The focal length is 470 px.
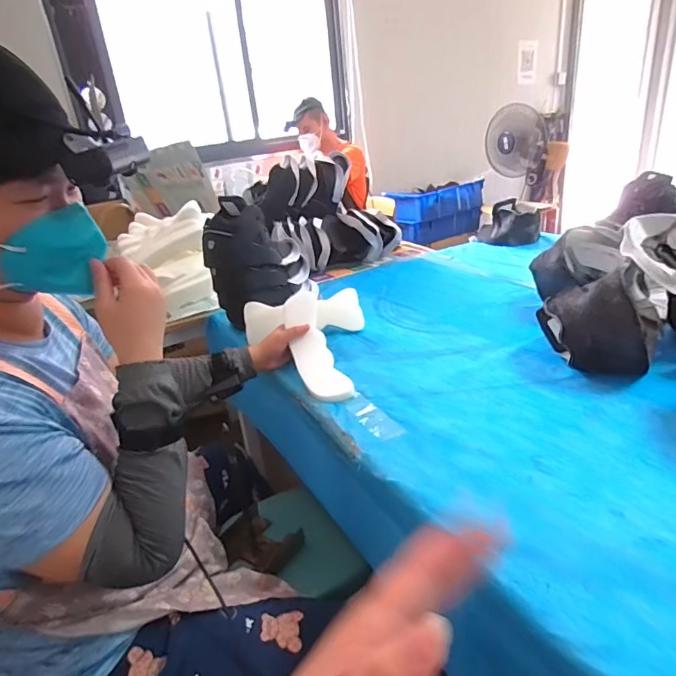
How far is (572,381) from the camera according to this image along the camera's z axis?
802mm

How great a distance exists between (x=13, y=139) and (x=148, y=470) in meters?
0.369

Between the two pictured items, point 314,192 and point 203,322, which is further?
point 314,192

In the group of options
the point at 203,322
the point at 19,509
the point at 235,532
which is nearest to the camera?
the point at 19,509

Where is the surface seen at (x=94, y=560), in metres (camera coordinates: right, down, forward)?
(-0.257, 0.234, 0.481)

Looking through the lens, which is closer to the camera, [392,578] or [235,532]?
[392,578]

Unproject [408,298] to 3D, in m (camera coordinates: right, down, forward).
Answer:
(0.177, -0.102, 1.215)

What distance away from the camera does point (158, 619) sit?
639 mm

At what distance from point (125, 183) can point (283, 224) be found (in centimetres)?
110.4

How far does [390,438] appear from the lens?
0.695 metres

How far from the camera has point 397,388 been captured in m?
0.825

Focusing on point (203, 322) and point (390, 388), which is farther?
point (203, 322)

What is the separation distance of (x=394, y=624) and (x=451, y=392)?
588mm

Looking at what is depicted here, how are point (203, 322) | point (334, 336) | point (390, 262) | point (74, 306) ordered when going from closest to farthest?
1. point (74, 306)
2. point (334, 336)
3. point (203, 322)
4. point (390, 262)

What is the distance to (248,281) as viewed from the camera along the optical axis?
109.3cm

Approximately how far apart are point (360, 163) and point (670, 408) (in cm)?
210.3

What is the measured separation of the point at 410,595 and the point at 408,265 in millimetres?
1316

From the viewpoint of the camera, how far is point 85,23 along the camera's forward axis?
2119mm

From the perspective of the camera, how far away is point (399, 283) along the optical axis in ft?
4.330

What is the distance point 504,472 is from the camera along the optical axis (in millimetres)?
620

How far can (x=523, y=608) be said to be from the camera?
0.461m

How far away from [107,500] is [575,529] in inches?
20.16

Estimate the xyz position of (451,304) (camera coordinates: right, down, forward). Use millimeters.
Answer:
(274, -82, 1161)
